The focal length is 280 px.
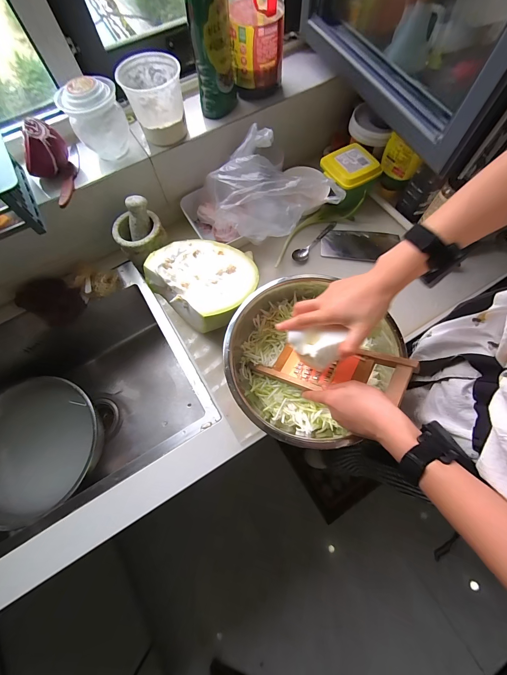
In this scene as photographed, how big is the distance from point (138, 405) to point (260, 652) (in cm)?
110.9

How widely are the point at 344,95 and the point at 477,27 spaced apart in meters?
0.350

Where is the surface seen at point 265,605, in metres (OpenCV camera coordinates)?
(0.049, 1.135, 1.167)

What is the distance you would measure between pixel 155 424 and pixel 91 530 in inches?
10.77

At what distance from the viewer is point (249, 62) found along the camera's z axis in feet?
1.854

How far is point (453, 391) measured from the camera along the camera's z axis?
0.353m

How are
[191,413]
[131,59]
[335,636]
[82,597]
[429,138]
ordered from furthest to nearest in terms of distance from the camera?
1. [335,636]
2. [82,597]
3. [191,413]
4. [131,59]
5. [429,138]

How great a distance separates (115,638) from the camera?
0.894 metres

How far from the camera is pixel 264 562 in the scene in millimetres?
1270

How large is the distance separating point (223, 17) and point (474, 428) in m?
0.777

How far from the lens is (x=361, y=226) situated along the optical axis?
0.700 m

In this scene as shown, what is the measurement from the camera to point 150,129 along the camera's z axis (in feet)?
1.820

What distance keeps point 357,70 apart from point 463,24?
382 mm

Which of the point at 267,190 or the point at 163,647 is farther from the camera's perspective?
the point at 163,647

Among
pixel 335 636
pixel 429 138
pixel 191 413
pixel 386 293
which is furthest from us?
pixel 335 636

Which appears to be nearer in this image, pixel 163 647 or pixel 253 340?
pixel 253 340

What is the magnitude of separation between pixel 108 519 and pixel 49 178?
2.160 ft

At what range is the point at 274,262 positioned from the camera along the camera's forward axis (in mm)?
691

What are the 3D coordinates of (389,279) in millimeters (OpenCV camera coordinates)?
(167, -71, 340)

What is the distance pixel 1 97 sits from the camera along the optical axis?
0.569 m

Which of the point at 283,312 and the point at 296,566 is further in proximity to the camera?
the point at 296,566

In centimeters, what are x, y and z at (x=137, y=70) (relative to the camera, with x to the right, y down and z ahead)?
(-22.3, -51.5, 53.4)

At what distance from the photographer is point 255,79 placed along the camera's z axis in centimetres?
59.6
